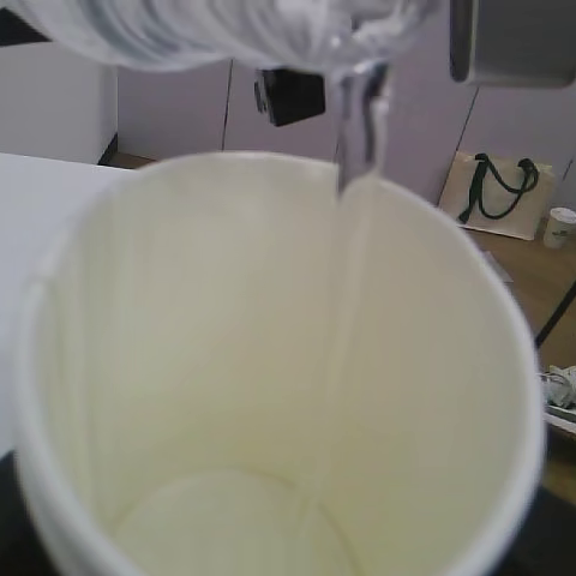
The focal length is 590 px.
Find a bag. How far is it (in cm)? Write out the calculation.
Location: (493, 193)
Endpoints: (447, 183), (547, 204)
Apparent size = sqrt((547 - 447)^2 + (204 - 183)^2) = 102 px
True size ≈ 36.0 cm
Depth = focal length * true size / apparent size = 590 * 36.0 / 102 = 208.2 cm
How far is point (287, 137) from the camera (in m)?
2.157
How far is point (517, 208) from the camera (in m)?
2.168
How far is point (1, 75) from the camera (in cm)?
106.3
